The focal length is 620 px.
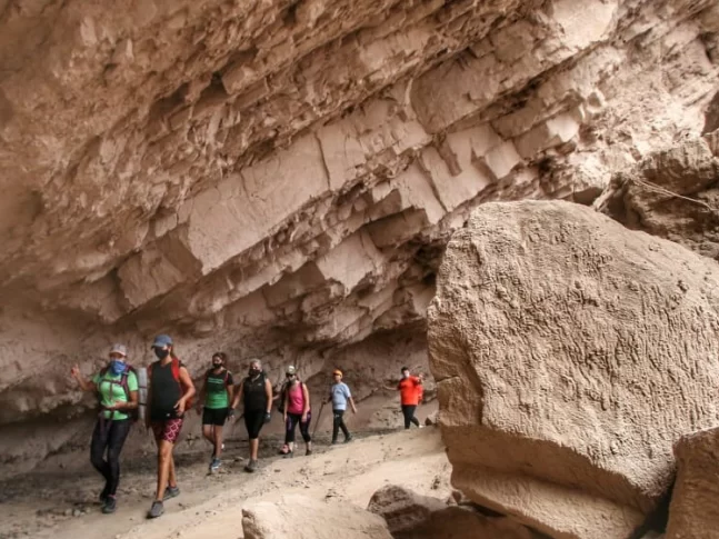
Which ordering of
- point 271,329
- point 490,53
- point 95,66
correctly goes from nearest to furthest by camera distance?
1. point 95,66
2. point 490,53
3. point 271,329

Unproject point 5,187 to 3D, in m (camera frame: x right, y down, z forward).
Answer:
(-2.50, -0.58, 4.40)

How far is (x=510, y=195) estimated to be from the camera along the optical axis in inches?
352

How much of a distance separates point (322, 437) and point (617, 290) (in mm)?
8284

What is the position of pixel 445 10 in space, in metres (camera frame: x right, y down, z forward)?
(0.86, -2.59, 6.17)

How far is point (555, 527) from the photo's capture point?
1.91 meters

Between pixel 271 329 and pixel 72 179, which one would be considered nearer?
pixel 72 179

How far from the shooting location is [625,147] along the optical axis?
9384mm

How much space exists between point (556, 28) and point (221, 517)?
631cm

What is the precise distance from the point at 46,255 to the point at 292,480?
112 inches

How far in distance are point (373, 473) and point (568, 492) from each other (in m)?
3.02

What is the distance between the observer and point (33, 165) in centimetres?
431

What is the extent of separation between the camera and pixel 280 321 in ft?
28.2

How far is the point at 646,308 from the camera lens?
2.11m

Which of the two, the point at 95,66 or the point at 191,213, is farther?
the point at 191,213

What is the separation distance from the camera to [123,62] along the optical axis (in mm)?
4052

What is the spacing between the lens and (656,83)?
9.46 m

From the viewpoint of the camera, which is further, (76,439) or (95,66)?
(76,439)

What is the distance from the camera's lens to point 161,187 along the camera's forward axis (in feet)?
18.0

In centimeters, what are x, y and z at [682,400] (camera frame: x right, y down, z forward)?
(106, 43, 202)

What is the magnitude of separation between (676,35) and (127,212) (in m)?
8.48

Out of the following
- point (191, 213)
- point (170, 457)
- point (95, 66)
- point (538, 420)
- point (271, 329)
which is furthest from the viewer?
point (271, 329)

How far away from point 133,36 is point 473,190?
5.28m
